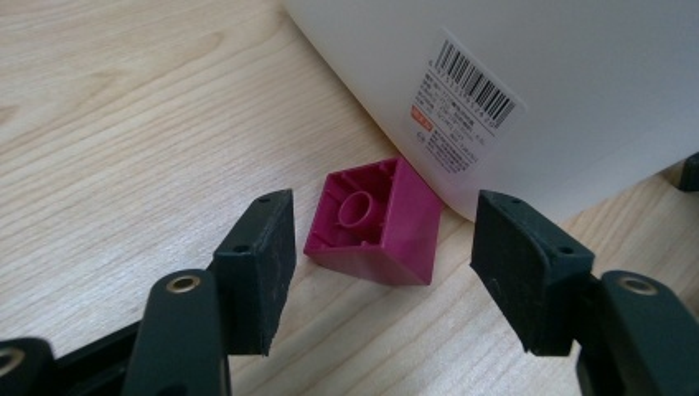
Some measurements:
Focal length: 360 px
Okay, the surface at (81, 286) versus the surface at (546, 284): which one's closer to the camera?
surface at (546, 284)
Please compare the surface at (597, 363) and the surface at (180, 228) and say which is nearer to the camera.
surface at (597, 363)
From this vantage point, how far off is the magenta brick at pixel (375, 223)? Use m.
0.109
